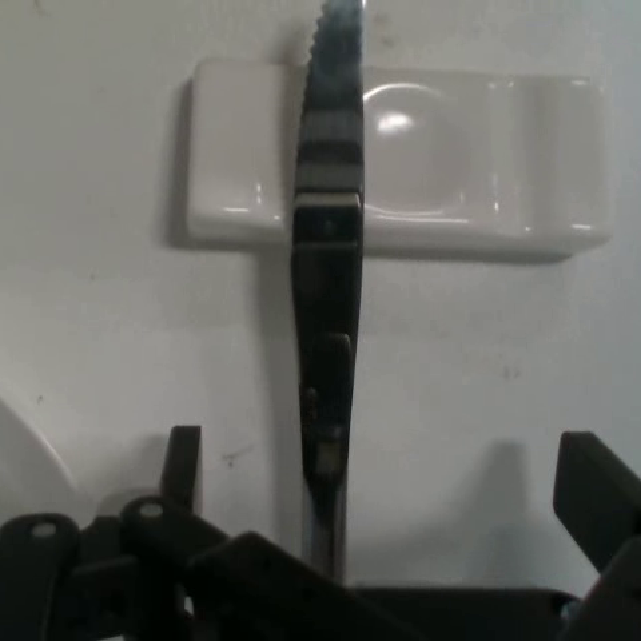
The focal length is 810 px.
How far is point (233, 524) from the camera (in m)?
0.20
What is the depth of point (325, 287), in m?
0.19
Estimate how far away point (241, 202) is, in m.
0.18
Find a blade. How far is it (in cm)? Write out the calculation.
Pixel: (329, 167)
Edges: (305, 97), (361, 98)
Size in pixels = sqrt((361 - 305)**2 + (98 - 97)**2) = 56 px
Actual size ~ 1.3 cm
Distance = focal length * actual size / size in pixels = 810 * 1.3 / 56 = 18.8 cm
